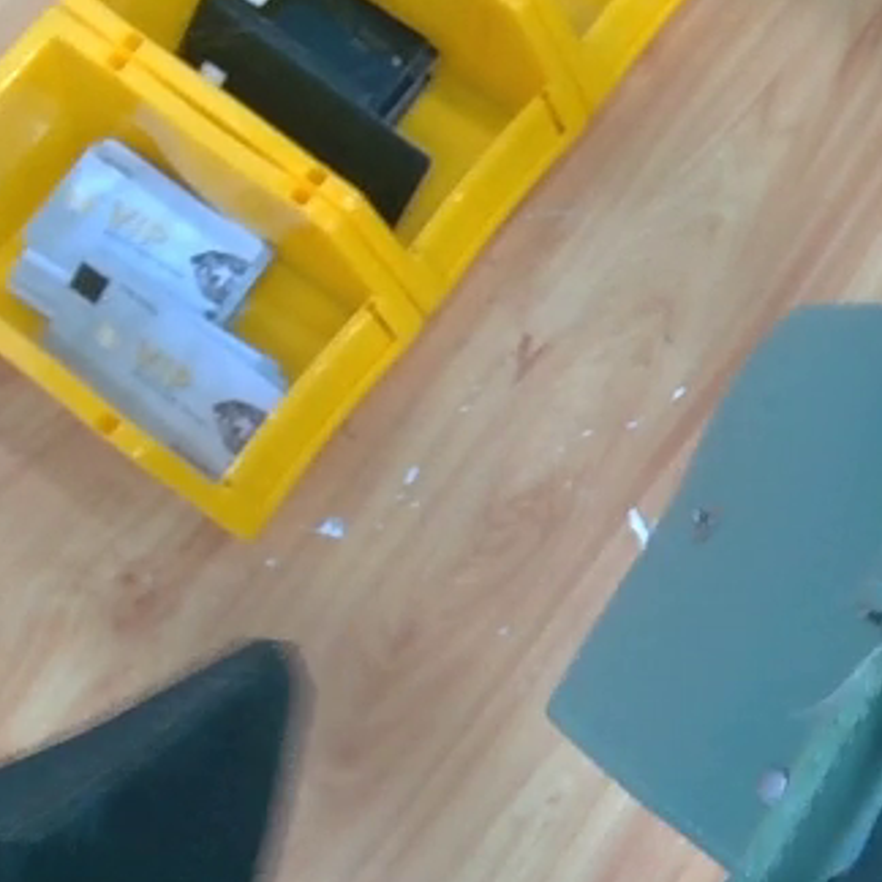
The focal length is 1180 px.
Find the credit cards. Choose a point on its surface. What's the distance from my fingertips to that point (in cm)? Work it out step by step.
Where the fingertips would meet: pixel (586, 687), depth ≈ 14.9 cm
Credit cards: pixel (137, 314), depth ≈ 48.2 cm
Ahead = object depth - fingertip depth = 48.2 - 14.9 = 33.3 cm
Right of the fingertips ≈ -18.6 cm
Down from the fingertips ≈ -11.1 cm
Total distance = √(ahead² + right² + down²) = √(33.3² + (-18.6)² + (-11.1)²) = 39.7 cm
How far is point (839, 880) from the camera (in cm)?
50.9
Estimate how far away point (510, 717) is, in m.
0.501
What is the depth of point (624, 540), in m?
0.521
